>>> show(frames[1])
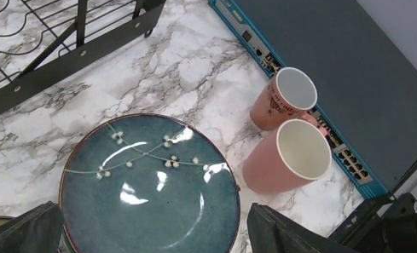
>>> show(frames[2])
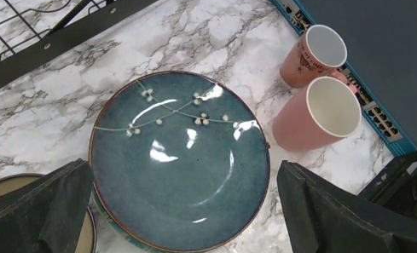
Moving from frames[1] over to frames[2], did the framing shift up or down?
down
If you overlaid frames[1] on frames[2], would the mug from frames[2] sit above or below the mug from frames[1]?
above
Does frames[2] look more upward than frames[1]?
no
